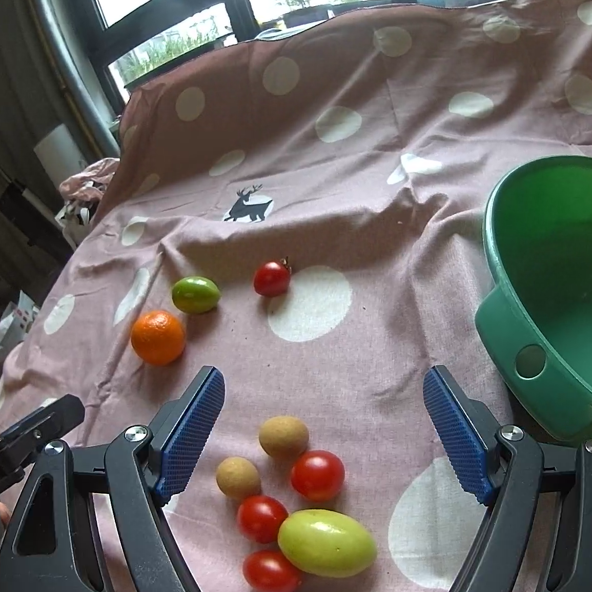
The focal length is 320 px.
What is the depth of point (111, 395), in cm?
20.1
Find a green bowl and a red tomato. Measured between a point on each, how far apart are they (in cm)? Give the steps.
Green bowl: pixel (585, 262), depth ~ 18.5 cm
Red tomato: pixel (272, 279), depth ~ 24.8 cm
Difference across the image ~ 24.4 cm
Depth difference = 24.8 - 18.5 = 6.3 cm
Total distance = sqrt(difference across the image**2 + depth difference**2) = sqrt(24.4**2 + 6.3**2) = 25.2 cm
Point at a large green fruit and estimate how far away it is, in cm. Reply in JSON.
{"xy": [327, 543], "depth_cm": 10.1}
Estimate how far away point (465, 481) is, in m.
0.07
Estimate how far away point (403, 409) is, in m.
0.17
